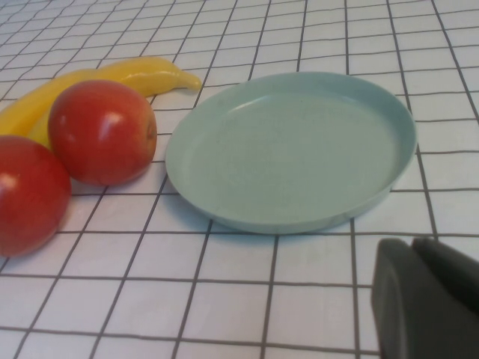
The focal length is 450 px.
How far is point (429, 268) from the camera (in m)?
0.09
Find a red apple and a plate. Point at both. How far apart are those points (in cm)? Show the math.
Red apple: pixel (102, 123), depth: about 32.2 cm
Plate: pixel (295, 152), depth: about 36.4 cm
Difference across the image: about 14.3 cm
Depth difference = 36.4 - 32.2 = 4.2 cm
Total distance = sqrt(difference across the image^2 + depth difference^2) = sqrt(14.3^2 + 4.2^2) = 14.9 cm
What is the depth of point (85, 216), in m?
0.36
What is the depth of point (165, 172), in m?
0.38
